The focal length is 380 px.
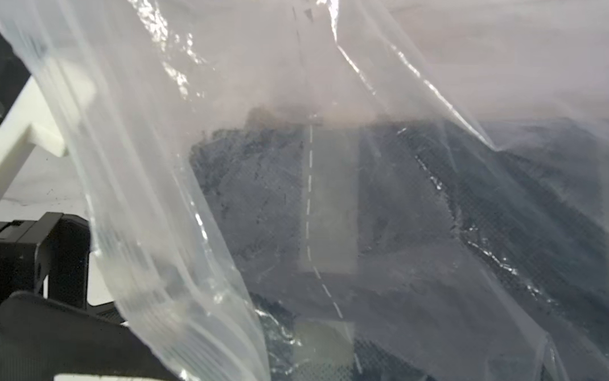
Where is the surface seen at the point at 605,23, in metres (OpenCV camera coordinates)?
(0.254, -0.130, 0.362)

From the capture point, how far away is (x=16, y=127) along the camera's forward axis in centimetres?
13.0

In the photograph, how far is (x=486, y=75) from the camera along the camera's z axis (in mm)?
354

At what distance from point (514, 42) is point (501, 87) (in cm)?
4.4

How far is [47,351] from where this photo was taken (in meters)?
0.107

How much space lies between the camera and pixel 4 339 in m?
0.098

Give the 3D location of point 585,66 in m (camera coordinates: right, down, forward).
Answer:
(0.233, -0.094, 0.351)

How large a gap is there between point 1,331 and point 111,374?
3.7cm

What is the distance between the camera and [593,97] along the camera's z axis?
1.121 feet

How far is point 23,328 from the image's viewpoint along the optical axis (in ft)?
0.337

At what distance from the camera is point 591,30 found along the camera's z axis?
36.1 centimetres

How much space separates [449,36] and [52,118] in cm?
34.0

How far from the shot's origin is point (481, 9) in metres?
0.375

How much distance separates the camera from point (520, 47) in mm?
361

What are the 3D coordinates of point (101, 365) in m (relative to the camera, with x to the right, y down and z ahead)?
(-0.067, 0.054, 0.117)

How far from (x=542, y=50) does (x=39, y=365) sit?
0.410m
